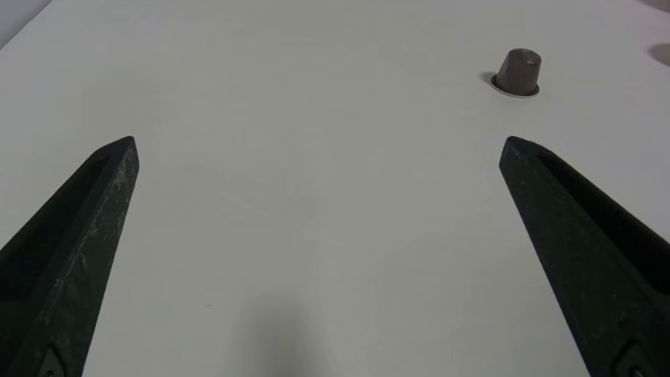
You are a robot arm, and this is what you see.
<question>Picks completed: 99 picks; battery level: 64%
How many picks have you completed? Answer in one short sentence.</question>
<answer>I have completed 99 picks.</answer>
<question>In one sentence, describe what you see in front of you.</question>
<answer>Two dark gripper fingers reach in from the left and right over a mostly empty white surface, with a small brownish-grey capsule standing near the upper right.</answer>
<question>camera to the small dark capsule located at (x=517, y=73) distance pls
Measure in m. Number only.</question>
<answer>0.390</answer>
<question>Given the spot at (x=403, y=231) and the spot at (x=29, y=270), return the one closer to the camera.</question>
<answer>spot at (x=29, y=270)</answer>
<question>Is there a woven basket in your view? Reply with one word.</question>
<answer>No</answer>
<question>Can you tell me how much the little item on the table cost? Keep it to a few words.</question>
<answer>Can't tell from the photo.</answer>
